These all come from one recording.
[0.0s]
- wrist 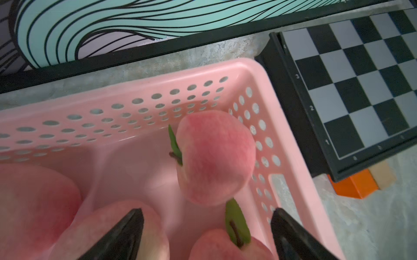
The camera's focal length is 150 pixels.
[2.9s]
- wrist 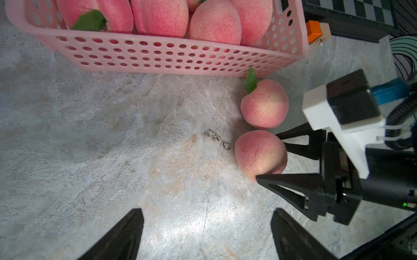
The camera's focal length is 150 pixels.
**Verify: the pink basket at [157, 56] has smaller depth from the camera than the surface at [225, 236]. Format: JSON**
{"estimate": true}

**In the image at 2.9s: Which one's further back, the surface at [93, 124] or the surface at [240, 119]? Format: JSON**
{"estimate": "surface at [240, 119]"}

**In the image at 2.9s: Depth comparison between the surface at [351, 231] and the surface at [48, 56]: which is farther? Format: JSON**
{"estimate": "surface at [351, 231]"}

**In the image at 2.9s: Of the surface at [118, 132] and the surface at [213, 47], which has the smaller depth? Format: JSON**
{"estimate": "surface at [213, 47]"}

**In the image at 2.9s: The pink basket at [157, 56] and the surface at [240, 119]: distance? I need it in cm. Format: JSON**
{"estimate_cm": 16.5}

